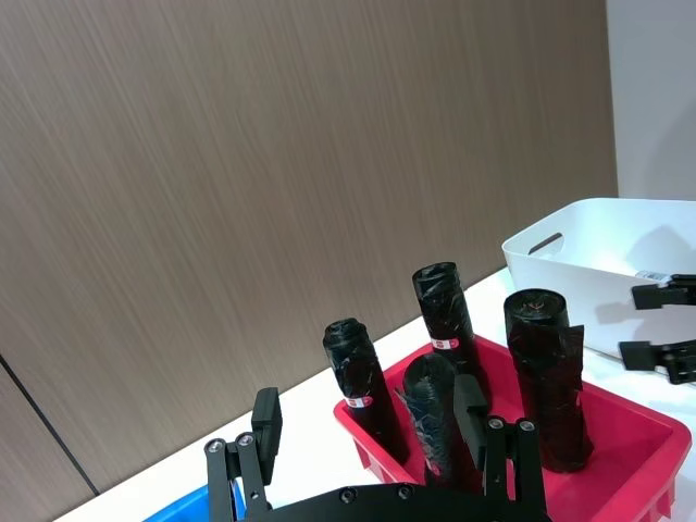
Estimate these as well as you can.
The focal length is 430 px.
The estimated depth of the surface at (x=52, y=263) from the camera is 45.1 centimeters.
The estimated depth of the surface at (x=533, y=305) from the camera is 32.6 centimeters.
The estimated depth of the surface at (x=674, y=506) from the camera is 32.2 centimeters.
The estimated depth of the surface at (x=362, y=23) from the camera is 55.7 centimeters.
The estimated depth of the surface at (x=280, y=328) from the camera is 58.1 centimeters.
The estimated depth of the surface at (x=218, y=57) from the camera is 48.9 centimeters.
